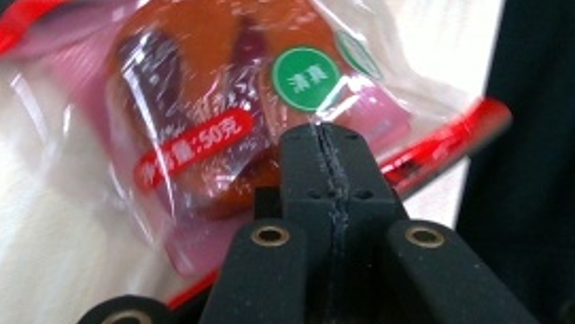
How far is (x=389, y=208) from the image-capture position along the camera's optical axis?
7.6 centimetres

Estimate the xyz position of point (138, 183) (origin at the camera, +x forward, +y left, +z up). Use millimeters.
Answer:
(108, 35, -5)

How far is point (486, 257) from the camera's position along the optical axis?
7.70 inches

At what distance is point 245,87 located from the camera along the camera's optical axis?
0.307 feet

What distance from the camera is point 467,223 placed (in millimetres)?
203

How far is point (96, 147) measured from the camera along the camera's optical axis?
0.120 m

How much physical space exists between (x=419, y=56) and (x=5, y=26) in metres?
0.118

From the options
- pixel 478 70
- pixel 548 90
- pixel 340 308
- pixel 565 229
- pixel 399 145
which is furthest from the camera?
pixel 548 90

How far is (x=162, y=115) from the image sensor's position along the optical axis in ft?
0.302

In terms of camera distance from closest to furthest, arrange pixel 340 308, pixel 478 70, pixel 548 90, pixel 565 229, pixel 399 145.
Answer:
pixel 340 308
pixel 399 145
pixel 478 70
pixel 565 229
pixel 548 90

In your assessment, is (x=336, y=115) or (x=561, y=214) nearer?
(x=336, y=115)

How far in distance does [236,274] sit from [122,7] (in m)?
0.086

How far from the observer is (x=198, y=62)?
0.308 feet

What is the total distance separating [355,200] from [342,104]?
0.095 ft

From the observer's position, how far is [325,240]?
77mm

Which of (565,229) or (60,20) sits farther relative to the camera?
(565,229)

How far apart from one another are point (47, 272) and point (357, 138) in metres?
0.081

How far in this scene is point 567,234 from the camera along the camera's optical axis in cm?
19.9

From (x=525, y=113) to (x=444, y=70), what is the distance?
0.097 m

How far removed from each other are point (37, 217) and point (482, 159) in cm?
18.2

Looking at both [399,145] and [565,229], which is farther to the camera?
[565,229]

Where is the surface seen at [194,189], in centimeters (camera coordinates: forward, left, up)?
(9.2, 1.9, -0.5)

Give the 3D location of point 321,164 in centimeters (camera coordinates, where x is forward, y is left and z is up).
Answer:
(8.5, -0.6, 0.0)
